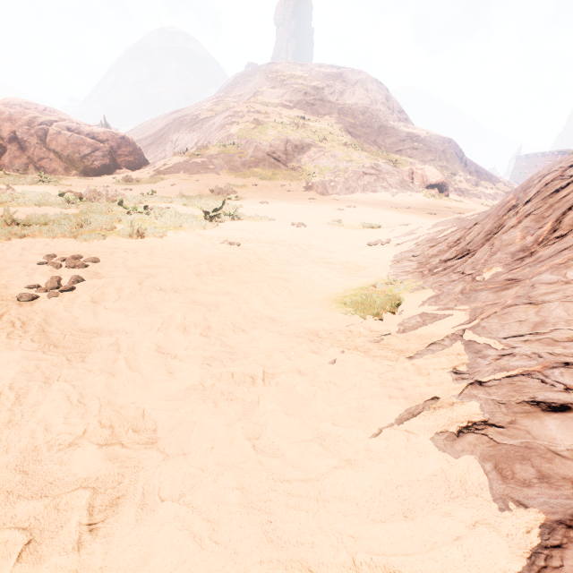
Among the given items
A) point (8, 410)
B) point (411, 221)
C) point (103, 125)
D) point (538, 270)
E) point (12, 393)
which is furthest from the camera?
point (103, 125)

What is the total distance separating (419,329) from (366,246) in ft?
14.4

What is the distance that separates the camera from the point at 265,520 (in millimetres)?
1135

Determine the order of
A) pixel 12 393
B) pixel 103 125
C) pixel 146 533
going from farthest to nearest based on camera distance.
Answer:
pixel 103 125 → pixel 12 393 → pixel 146 533

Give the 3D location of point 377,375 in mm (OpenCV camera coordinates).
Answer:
(579, 568, 1825)

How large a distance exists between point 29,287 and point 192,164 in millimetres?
20528

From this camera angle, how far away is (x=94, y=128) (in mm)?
20750

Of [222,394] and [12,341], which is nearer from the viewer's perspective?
[222,394]

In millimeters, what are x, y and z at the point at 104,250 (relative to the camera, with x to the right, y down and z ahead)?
(-3277, -652, 5152)

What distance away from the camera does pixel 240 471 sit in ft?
4.41

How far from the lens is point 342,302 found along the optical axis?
346 centimetres

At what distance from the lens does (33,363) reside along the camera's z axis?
88.7 inches

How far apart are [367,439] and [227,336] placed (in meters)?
1.73

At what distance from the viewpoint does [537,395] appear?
134cm

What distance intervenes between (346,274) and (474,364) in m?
3.25

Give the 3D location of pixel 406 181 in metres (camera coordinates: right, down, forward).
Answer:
(11.92, -10.49, 28.56)

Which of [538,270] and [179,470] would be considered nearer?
[179,470]

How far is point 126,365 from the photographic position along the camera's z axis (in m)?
2.30

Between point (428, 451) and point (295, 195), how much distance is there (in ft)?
60.1

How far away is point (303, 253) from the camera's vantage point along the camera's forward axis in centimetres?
609

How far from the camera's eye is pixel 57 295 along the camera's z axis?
3.32 meters

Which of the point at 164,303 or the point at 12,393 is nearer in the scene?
the point at 12,393

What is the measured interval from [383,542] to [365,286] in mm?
3186
